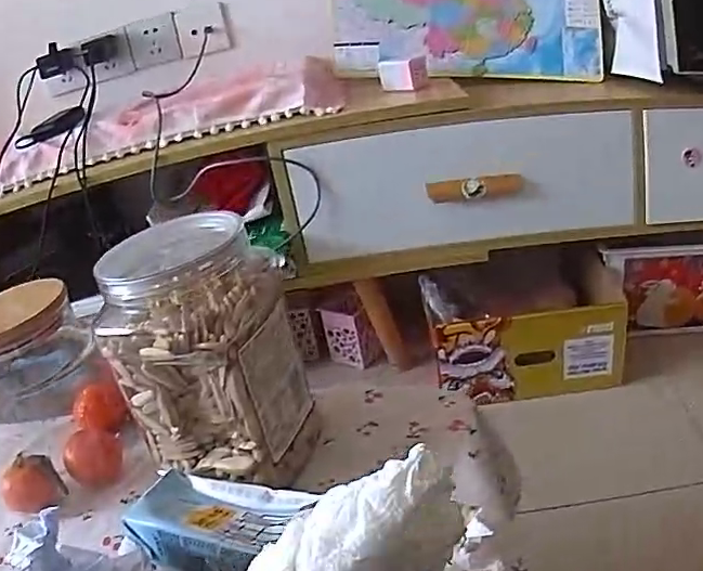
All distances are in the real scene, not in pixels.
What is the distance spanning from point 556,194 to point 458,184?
136 millimetres

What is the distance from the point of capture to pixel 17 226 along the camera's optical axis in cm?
98.0

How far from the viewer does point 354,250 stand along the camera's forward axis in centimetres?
92.7

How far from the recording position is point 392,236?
91.7 centimetres

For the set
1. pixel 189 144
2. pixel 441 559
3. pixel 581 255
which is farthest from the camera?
pixel 581 255

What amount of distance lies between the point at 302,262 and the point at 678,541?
1.994 feet

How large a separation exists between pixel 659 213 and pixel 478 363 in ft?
1.138

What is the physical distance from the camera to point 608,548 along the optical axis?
0.662m

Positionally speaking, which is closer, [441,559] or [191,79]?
[441,559]

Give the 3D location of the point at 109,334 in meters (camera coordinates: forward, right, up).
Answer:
(0.340, -0.128, -0.023)

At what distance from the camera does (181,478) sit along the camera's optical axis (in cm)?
35.9

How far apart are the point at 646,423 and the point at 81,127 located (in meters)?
0.892

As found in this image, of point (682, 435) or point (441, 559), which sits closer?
point (441, 559)

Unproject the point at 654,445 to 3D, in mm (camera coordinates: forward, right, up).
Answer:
(793, 400, -193)

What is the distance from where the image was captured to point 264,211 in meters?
0.932

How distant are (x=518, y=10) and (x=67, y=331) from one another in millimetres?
842

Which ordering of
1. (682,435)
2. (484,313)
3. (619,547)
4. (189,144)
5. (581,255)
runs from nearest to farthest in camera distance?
(619,547)
(682,435)
(189,144)
(484,313)
(581,255)

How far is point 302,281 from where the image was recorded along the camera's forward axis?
94.7cm

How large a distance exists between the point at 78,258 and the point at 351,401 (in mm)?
728

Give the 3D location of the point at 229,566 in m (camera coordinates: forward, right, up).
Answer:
(0.297, -0.058, -0.134)

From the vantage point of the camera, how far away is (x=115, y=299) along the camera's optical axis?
0.329 meters

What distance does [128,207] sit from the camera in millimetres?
1084

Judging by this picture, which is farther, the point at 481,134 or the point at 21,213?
the point at 21,213
